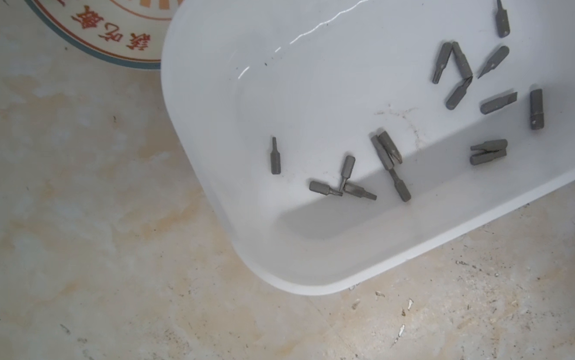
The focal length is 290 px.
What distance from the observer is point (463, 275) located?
0.201 metres

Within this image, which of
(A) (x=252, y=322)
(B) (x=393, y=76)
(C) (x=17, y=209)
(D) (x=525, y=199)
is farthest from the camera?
(C) (x=17, y=209)

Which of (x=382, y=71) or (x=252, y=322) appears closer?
(x=382, y=71)

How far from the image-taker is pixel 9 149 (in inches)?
9.71

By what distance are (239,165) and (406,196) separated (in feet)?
0.400

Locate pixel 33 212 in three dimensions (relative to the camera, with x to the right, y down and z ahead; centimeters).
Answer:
(-19.4, 2.5, 24.6)

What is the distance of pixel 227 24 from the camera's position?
179 mm

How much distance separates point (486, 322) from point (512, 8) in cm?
21.0

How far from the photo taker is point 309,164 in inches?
8.36

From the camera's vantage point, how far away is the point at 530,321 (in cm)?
19.5

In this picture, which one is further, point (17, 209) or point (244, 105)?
point (17, 209)

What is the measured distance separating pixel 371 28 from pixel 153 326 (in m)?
0.266

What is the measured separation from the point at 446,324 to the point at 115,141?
283 millimetres

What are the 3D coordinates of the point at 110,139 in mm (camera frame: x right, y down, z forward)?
(-129, -26, 236)

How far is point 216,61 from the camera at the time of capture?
0.195 m

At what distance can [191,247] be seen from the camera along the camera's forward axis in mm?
230

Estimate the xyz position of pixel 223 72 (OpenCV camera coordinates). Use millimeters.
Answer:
(-41, -65, 206)

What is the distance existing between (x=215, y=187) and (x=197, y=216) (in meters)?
0.077

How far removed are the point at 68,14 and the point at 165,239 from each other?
15.2cm

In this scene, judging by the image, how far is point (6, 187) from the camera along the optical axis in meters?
0.248

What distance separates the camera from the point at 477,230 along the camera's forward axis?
0.199 m

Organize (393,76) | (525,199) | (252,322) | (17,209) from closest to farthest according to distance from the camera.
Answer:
(525,199), (393,76), (252,322), (17,209)
